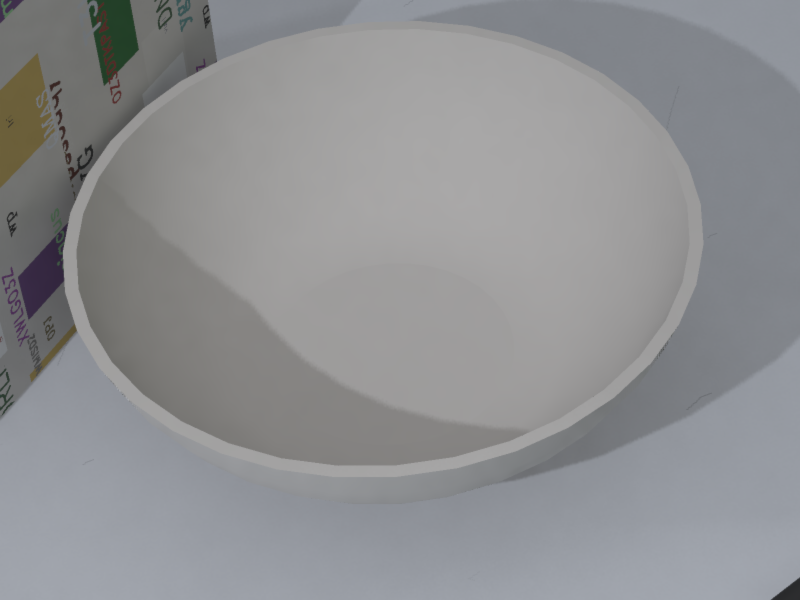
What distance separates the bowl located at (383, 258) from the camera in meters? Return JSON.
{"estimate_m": 0.575}
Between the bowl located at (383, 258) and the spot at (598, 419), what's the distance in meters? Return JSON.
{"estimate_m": 0.100}
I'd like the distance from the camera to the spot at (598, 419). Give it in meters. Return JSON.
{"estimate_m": 0.493}
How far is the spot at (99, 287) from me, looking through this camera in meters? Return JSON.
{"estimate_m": 0.531}
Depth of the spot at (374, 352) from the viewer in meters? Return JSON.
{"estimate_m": 0.554}
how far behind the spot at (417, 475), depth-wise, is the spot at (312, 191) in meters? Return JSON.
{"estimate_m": 0.103}
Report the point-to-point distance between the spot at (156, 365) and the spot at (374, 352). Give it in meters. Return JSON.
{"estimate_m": 0.053}
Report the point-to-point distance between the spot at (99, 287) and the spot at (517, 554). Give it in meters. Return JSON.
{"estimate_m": 0.112}
